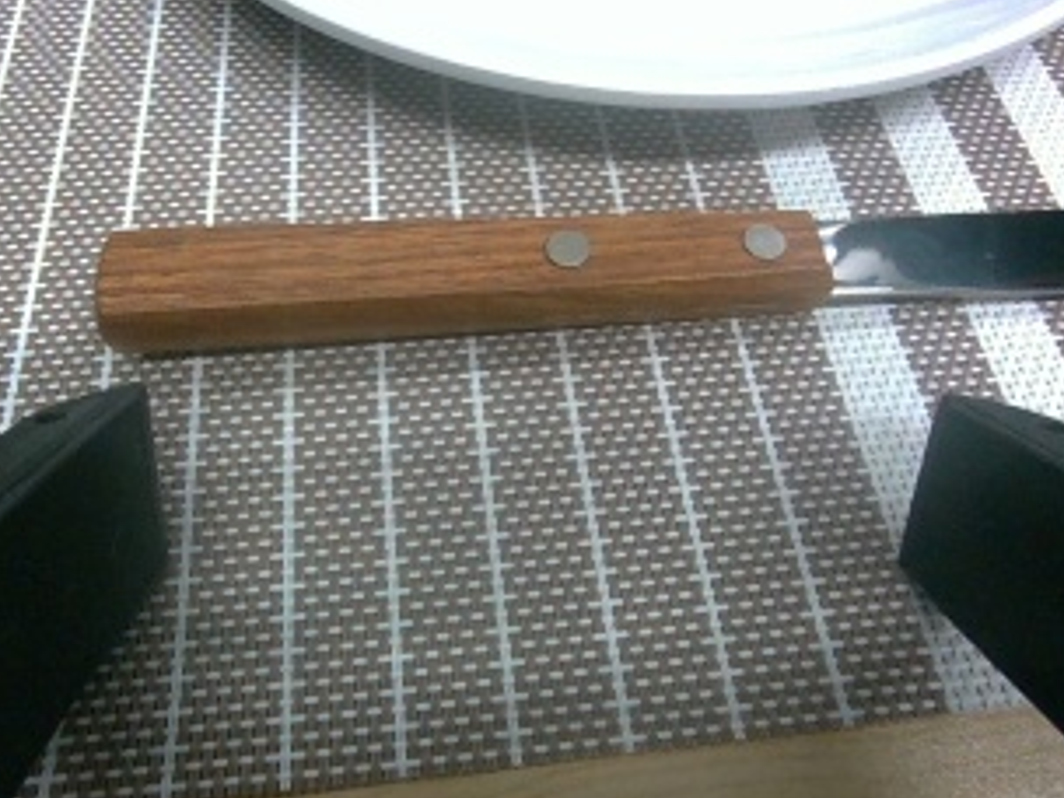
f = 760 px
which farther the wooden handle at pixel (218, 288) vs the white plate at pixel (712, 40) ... the white plate
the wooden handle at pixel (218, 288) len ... 9.7 cm
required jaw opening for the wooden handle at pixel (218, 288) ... 1.4 cm
